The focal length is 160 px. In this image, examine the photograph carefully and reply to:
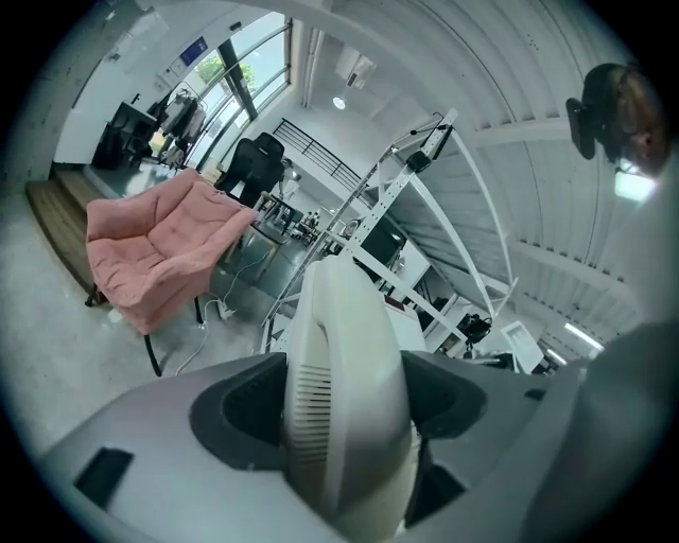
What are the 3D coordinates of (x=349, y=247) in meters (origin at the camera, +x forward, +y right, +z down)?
(0.667, 0.030, -0.099)

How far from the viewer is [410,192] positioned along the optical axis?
0.771 metres

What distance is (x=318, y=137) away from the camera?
5.562 meters

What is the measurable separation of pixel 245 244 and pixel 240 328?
973mm

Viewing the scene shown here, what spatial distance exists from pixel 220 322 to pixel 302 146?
7399 millimetres

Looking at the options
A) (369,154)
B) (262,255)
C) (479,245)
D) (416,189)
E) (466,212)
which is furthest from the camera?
(369,154)

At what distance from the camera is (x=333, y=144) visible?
5786 millimetres

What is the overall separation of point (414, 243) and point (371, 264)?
965mm

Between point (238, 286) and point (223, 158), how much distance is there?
5.661 meters

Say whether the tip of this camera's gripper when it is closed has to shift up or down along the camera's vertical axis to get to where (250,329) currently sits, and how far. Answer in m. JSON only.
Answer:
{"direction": "down", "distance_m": 0.438}

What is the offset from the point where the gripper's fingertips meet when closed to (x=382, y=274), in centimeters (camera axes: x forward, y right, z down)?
(64.4, 18.5, -3.8)

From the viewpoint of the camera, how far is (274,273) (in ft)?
5.724

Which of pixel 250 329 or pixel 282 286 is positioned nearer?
pixel 250 329

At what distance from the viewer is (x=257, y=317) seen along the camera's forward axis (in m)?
1.299

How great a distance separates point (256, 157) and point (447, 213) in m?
1.921

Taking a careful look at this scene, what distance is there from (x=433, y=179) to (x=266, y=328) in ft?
5.942

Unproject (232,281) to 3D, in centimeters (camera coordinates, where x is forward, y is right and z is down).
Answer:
(115.5, -90.2, 8.7)

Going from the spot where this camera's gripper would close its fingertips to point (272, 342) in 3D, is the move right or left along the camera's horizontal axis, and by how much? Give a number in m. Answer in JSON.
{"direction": "left", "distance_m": 0.506}

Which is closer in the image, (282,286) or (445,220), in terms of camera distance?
(445,220)

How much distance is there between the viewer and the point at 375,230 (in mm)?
887

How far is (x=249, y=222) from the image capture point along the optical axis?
2.766 ft

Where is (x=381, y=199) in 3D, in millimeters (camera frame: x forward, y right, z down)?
(636, 166, -305)

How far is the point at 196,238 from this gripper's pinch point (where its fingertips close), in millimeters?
1073

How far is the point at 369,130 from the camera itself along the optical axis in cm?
565.7

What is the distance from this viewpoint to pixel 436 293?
15.997ft

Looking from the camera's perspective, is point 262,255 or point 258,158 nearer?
point 258,158

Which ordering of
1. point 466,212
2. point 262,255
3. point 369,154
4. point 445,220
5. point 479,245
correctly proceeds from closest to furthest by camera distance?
point 445,220 → point 466,212 → point 479,245 → point 262,255 → point 369,154
